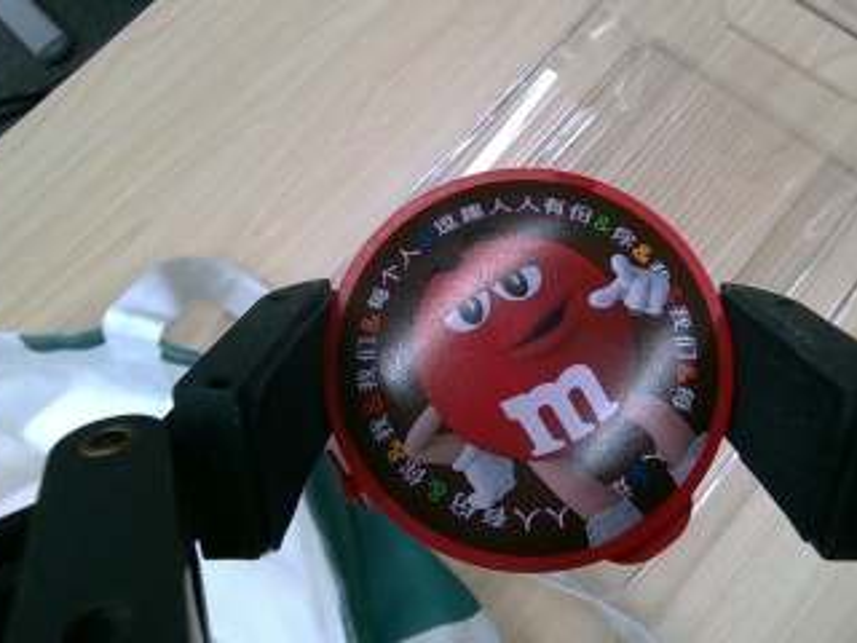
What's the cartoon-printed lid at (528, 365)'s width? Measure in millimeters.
approximately 58 millimeters
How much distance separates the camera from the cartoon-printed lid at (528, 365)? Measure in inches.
approximately 3.1 inches
